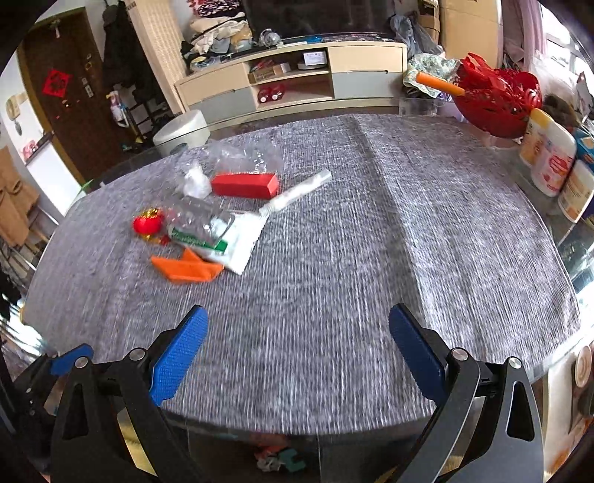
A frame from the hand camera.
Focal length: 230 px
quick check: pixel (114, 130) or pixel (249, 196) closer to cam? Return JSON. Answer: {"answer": "pixel (249, 196)"}
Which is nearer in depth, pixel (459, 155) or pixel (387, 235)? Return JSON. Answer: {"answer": "pixel (387, 235)"}
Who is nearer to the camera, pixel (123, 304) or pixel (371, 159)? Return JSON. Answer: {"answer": "pixel (123, 304)"}
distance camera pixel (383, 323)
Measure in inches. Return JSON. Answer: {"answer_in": 5.6}
